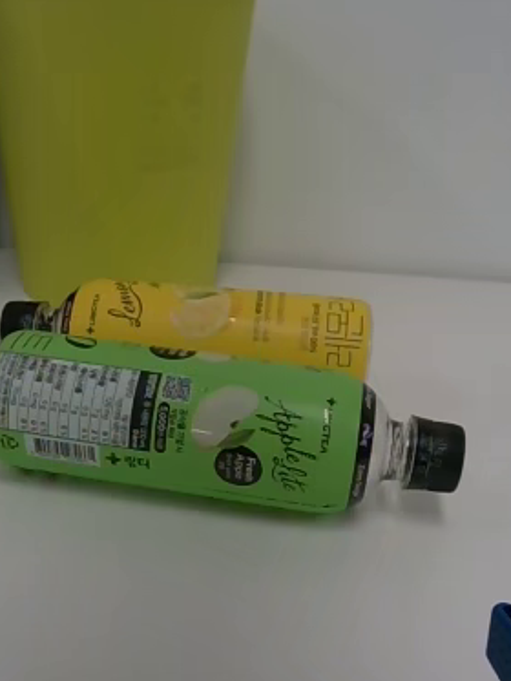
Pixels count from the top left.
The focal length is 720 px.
Depth to the surface at x=292, y=234, please. (in metres) Tell me briefly. Maybe 0.697 m.
Give me the direct distance from the surface at x=309, y=99 to the surface at x=378, y=291. (in metres) Answer in a sentence. I'd say 0.177 m.
Tell me if the surface at x=199, y=265 is beyond 0.91 m from the camera. (yes/no) No.
